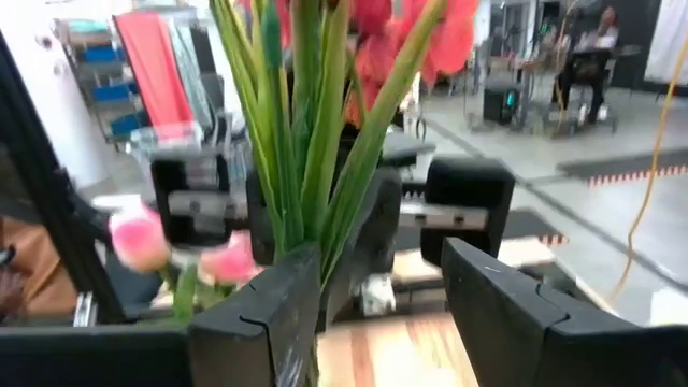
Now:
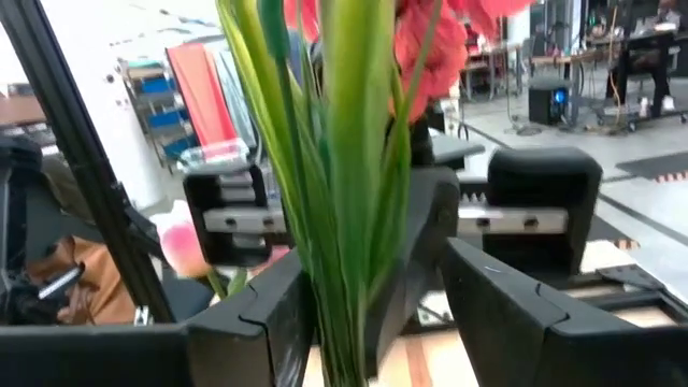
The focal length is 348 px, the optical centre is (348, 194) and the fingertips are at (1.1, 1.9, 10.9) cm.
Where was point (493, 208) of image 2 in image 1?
[430, 205]
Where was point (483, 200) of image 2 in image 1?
[422, 198]
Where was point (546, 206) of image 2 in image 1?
[472, 206]
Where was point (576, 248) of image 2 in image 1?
[493, 243]
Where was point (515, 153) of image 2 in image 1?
[450, 160]
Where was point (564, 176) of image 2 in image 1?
[488, 182]
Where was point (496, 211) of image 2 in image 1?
[432, 208]
